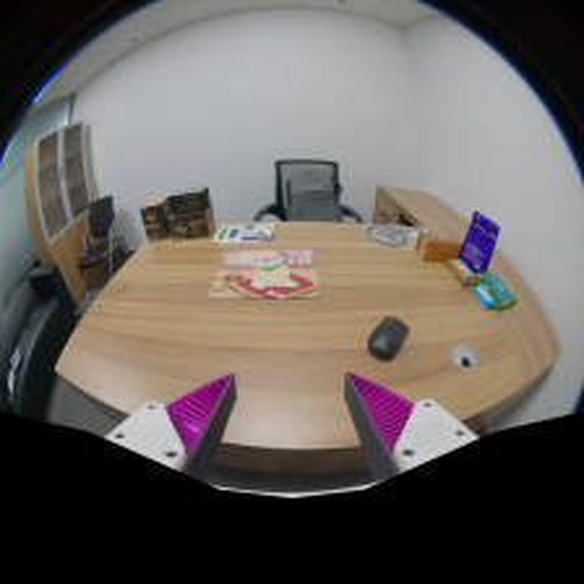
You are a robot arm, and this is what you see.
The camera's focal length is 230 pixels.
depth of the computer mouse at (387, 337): 0.374 m
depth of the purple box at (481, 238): 0.529 m
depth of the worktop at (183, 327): 0.432 m
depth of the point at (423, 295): 0.505 m
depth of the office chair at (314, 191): 1.296 m
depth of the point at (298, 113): 1.385 m
